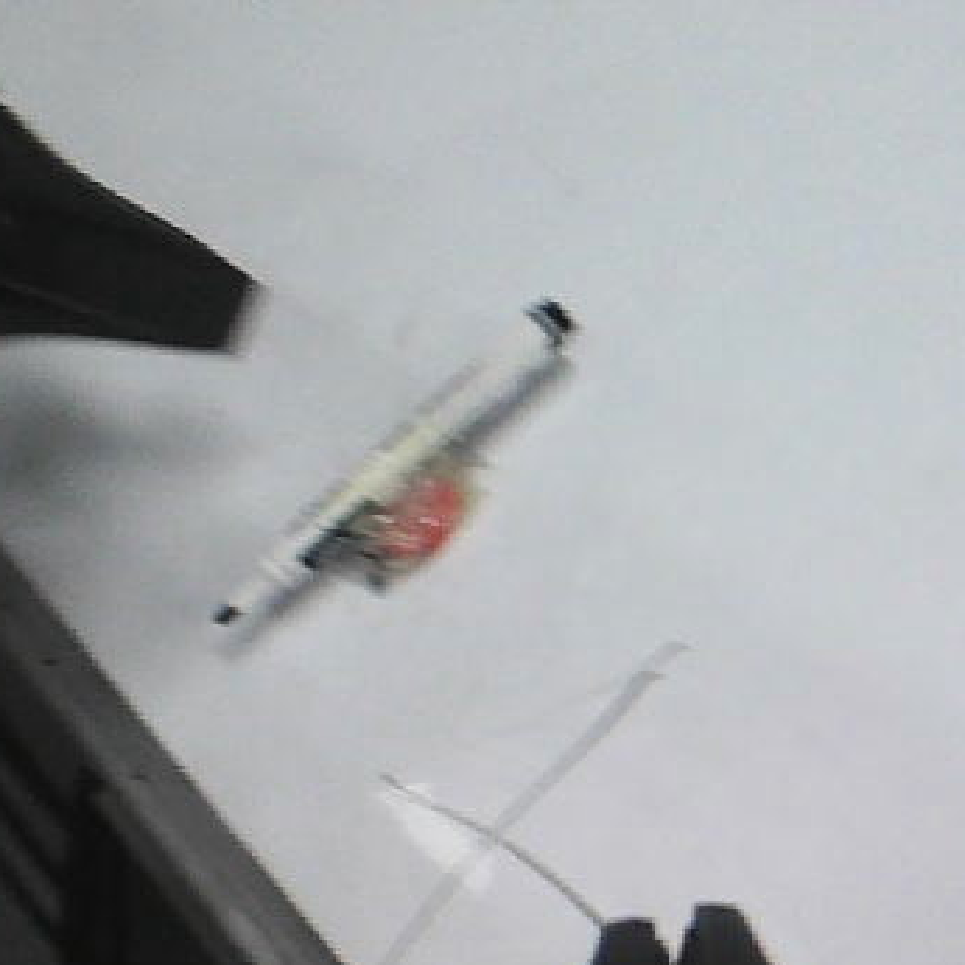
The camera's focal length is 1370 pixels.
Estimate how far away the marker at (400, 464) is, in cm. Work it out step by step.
Real size ≈ 14.7 cm
Opposite edges: (220, 622), (568, 319)
Size in the image = √((568 − 220)² + (622 − 319)²) = 461 px
Depth = focal length × real size / size in the image = 1370 × 14.7 / 461 = 43.7 cm
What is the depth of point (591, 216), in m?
0.448
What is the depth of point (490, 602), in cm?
41.1
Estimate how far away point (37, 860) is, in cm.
61.5
